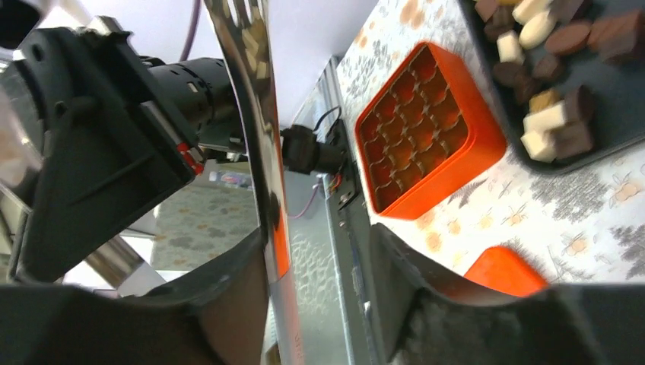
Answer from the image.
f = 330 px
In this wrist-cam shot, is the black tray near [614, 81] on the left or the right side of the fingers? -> right
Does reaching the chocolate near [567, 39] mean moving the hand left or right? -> right
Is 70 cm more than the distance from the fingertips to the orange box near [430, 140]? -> yes
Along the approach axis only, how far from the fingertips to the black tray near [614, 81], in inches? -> 6.6
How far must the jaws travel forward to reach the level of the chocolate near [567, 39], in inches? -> 8.6
